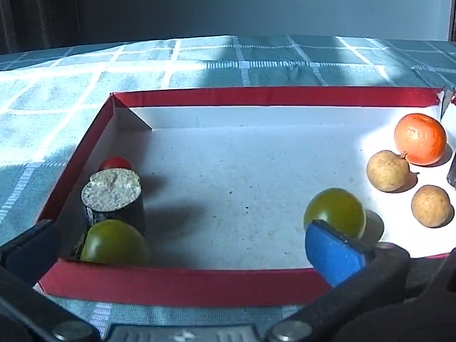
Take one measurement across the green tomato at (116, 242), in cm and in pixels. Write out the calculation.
Actual size ≈ 2.9 cm
Edges: (84, 240), (146, 245)
Size in pixels = √((146 − 84)² + (245 − 240)²) = 62 px
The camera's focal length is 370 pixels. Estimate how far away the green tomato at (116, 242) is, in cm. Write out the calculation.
Distance from the camera = focal length × actual size ÷ size in pixels = 370 × 2.9 ÷ 62 = 17.3 cm
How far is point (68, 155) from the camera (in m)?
0.296
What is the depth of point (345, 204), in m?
0.178
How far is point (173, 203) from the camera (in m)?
0.236
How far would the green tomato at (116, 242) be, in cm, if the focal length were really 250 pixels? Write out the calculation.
Distance from the camera = focal length × actual size ÷ size in pixels = 250 × 2.9 ÷ 62 = 11.7 cm
